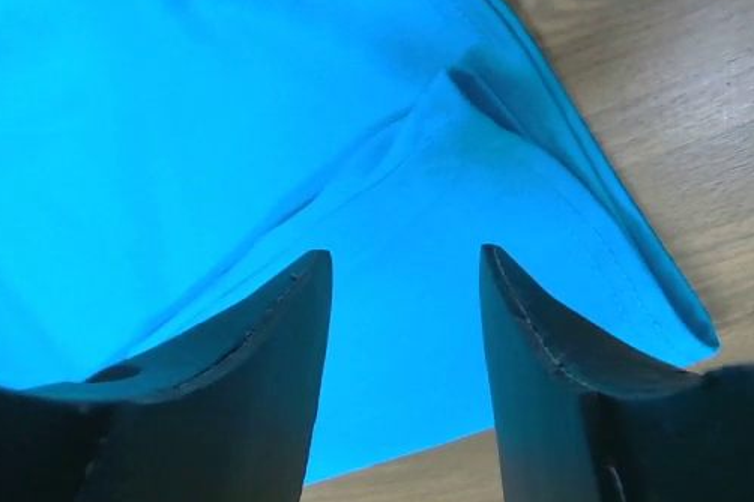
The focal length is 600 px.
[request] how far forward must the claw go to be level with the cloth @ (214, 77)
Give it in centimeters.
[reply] 8.4 centimeters.
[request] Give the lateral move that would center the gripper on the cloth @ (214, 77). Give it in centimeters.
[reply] Left: 7.0 centimeters.
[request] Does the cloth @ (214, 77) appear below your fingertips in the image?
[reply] No.
